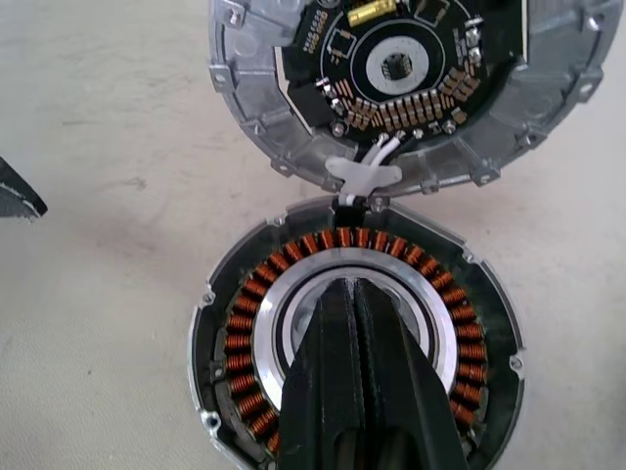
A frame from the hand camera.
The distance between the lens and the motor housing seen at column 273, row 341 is 0.110 m.
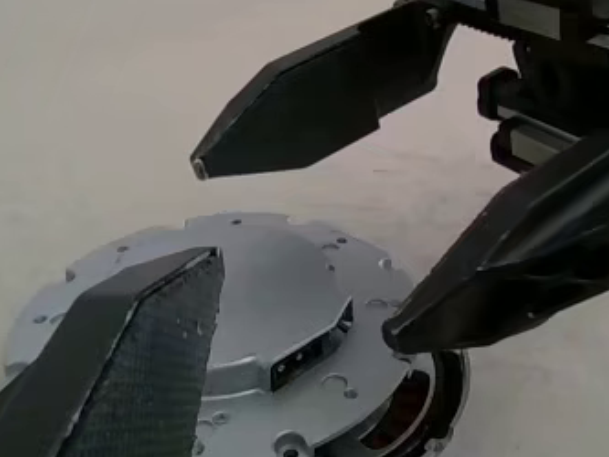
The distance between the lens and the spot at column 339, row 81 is 0.169 m.
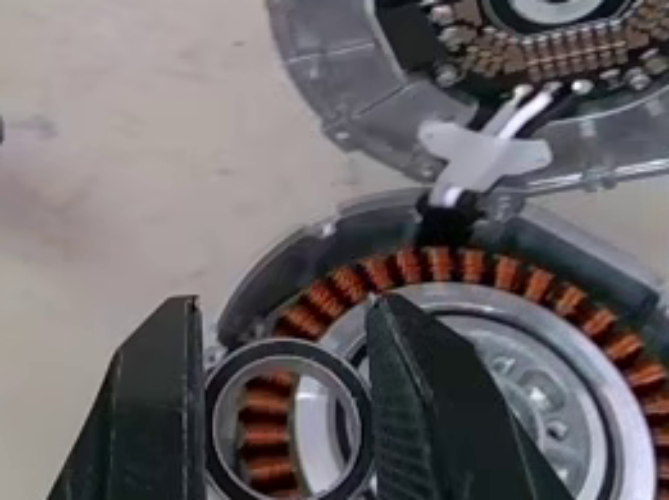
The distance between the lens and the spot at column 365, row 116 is 0.179 m.
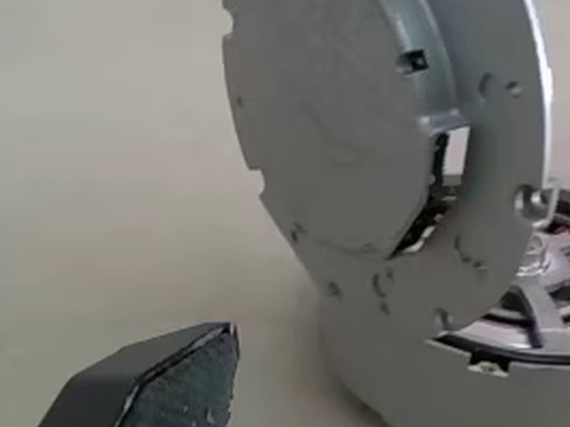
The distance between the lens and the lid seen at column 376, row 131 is 0.142 m.
